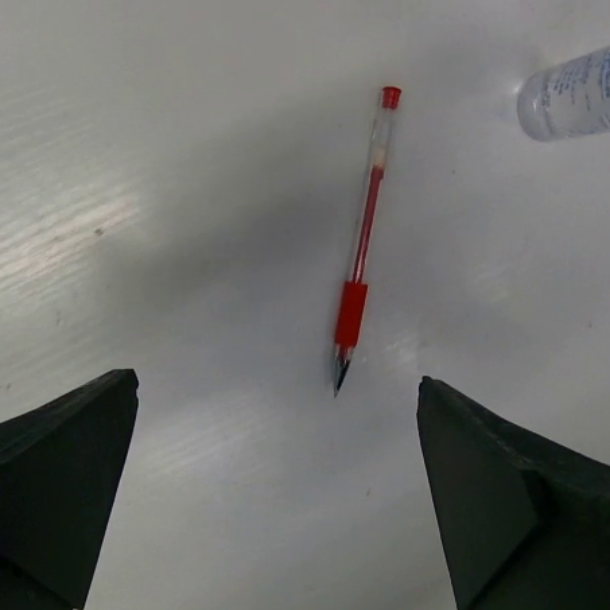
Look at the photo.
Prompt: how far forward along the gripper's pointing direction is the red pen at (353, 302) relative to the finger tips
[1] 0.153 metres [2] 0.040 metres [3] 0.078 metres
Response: 3

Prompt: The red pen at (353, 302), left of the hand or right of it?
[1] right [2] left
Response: 1

